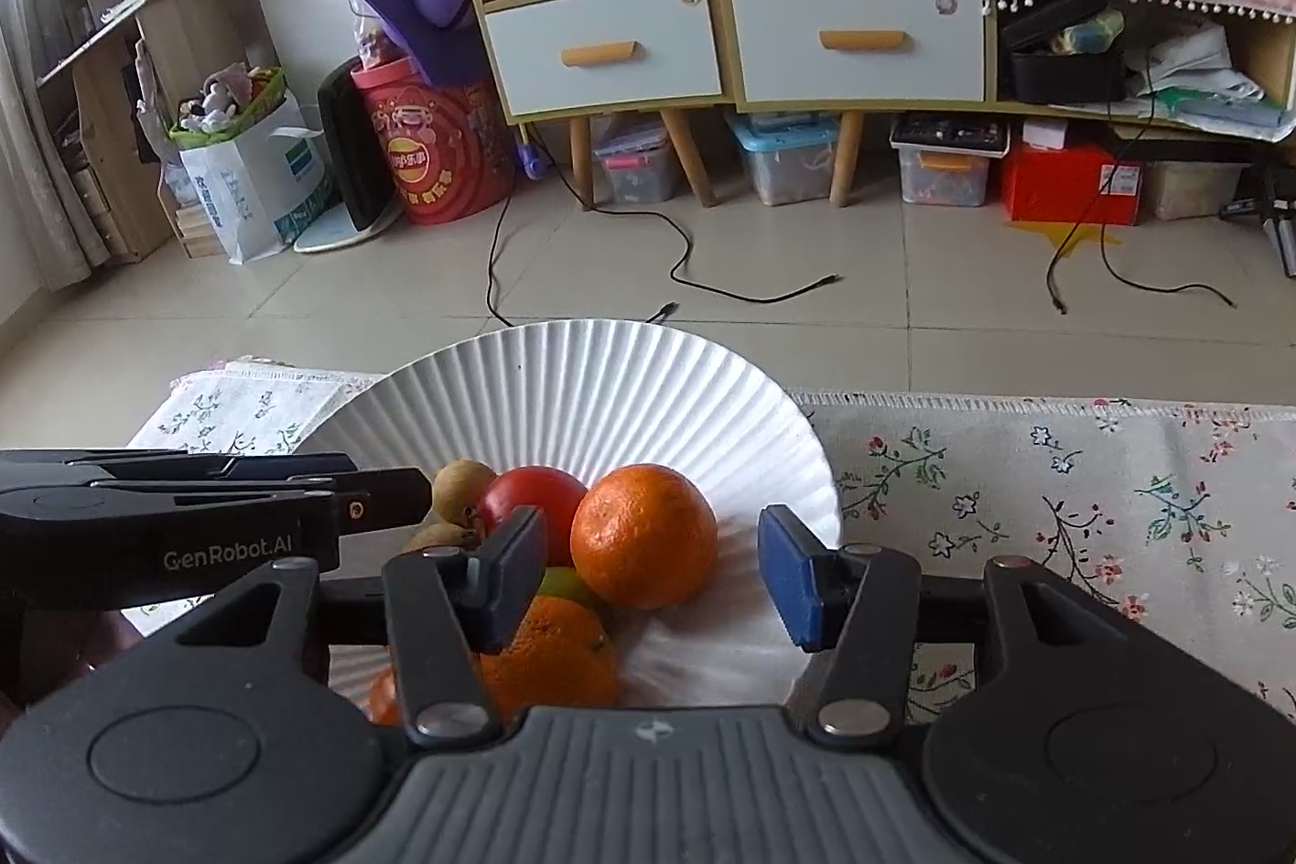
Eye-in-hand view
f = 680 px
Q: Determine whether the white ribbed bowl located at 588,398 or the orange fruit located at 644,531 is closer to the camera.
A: the orange fruit
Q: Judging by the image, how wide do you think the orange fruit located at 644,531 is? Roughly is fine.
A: 4 cm
